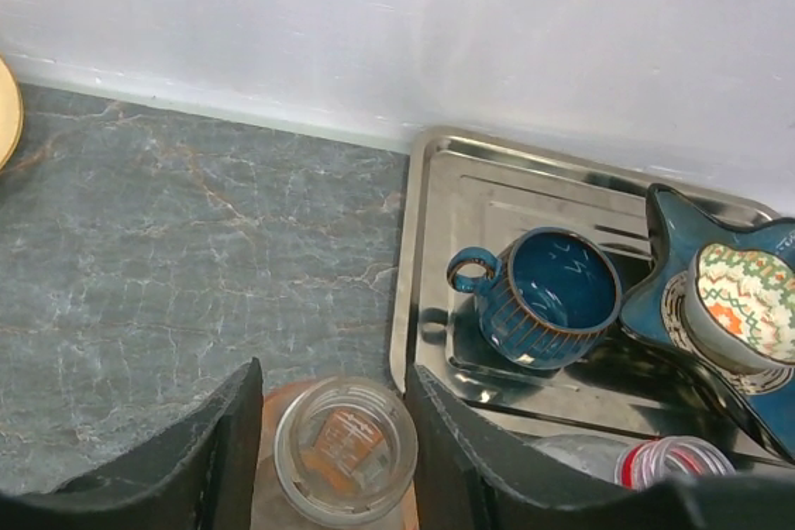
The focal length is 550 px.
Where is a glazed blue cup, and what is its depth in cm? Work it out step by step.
Position in the image: (549, 293)
Edges: (481, 329), (600, 252)
Apparent size = √((600 - 481)² + (329 - 252)²) = 142 px
Physical size ≈ 9.2 cm
Depth = focal length · physical size / apparent size = 550 · 9.2 / 142 = 35.6 cm
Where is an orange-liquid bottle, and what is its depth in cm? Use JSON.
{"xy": [333, 519], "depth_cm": 12.9}
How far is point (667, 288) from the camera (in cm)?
39.7
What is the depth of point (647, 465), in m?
0.175
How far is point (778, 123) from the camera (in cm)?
45.0
